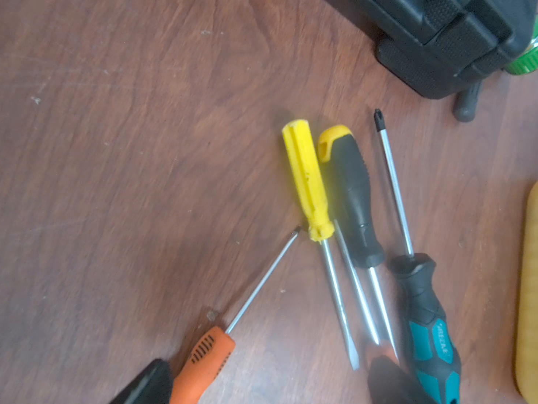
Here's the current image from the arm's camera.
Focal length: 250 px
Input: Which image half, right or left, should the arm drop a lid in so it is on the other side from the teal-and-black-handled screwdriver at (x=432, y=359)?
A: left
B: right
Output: A: left
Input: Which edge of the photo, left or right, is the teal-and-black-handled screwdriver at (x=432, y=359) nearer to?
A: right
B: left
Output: A: right
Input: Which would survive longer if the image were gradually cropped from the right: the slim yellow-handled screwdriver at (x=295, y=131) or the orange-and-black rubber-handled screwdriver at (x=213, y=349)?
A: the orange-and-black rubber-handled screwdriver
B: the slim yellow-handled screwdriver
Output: A: the orange-and-black rubber-handled screwdriver
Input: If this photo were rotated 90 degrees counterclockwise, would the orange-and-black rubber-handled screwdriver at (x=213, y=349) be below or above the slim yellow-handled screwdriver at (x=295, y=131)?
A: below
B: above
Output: A: below
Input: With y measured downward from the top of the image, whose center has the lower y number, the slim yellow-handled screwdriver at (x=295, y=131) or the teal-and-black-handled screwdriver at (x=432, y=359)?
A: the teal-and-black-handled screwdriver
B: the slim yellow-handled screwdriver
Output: B: the slim yellow-handled screwdriver
